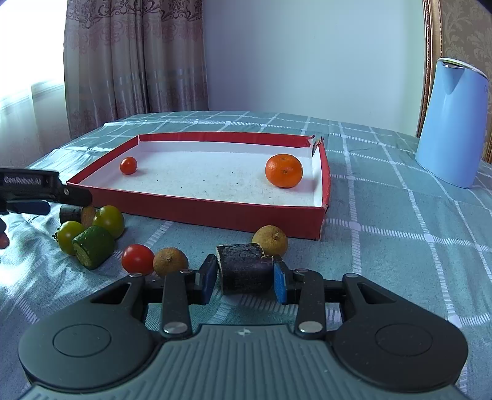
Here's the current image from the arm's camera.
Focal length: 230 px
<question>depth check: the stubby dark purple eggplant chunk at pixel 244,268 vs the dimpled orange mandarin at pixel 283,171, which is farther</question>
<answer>dimpled orange mandarin</answer>
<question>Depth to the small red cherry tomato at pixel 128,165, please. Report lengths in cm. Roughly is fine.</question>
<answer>31</answer>
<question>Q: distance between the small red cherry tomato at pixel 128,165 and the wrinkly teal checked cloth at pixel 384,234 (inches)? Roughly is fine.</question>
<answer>14</answer>
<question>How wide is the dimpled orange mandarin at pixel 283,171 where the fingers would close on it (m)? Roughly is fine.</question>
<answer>0.04</answer>
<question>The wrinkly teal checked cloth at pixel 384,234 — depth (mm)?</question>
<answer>200</answer>
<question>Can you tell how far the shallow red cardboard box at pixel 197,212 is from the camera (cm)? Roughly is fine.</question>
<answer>21</answer>
